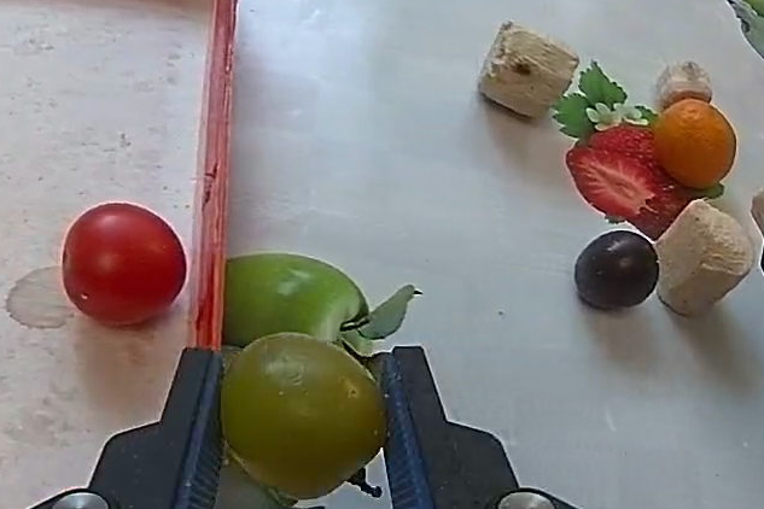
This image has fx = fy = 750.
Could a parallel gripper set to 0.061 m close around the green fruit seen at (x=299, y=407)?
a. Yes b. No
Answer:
a
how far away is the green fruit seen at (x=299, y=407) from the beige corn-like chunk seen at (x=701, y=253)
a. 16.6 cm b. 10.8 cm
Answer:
a
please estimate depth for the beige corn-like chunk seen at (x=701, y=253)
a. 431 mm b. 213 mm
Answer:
b
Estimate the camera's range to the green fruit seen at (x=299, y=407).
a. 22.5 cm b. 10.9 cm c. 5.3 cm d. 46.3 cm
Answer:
b
